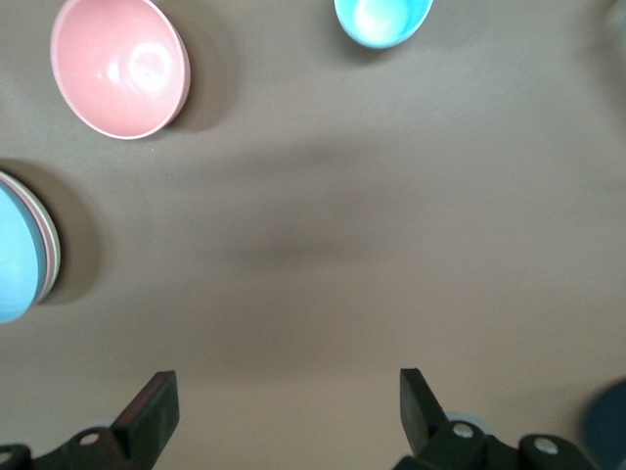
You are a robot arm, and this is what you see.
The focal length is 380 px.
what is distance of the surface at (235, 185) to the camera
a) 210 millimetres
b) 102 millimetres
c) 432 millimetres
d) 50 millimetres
c)
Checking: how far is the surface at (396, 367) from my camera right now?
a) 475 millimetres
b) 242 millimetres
a)
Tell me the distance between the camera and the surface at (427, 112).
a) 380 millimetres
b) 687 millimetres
a)
